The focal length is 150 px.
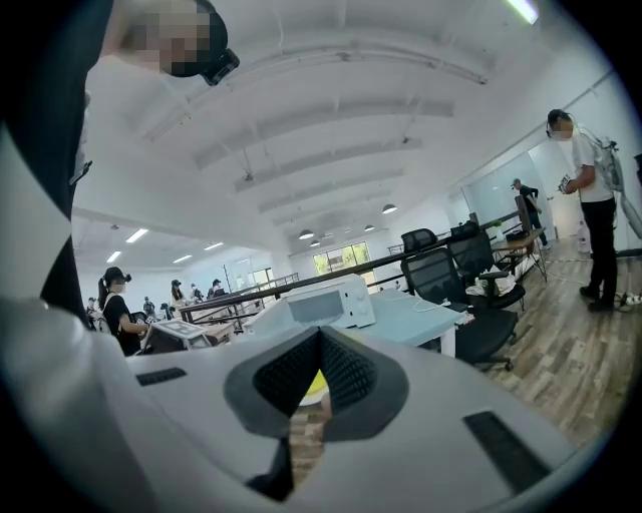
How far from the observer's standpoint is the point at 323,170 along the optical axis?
13.224 ft

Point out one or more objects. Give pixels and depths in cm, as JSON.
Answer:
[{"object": "light blue table", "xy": [411, 311], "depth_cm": 71.0}, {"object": "white microwave", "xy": [321, 306], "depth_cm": 82.5}]

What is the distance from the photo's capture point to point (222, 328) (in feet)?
4.240

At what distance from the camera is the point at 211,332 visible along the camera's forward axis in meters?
1.195

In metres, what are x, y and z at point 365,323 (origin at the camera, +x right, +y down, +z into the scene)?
(0.225, 0.354, 0.707)

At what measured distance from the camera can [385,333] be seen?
0.594 m

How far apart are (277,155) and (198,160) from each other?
67.69 inches

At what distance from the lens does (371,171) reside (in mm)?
4536

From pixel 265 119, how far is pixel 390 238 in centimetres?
538.1

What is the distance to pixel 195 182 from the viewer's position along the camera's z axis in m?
2.371

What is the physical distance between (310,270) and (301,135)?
410.5 cm

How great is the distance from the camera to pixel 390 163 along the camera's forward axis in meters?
4.200

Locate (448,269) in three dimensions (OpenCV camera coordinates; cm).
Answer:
(110.2, 13.8, 107.6)

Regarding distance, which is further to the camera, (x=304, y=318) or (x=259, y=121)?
(x=259, y=121)

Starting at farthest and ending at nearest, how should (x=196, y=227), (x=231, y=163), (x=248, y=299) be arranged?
(x=231, y=163) > (x=196, y=227) > (x=248, y=299)

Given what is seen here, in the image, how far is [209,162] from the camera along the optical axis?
89.79 inches

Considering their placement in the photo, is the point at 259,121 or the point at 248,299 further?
the point at 259,121

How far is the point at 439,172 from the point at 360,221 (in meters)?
3.355
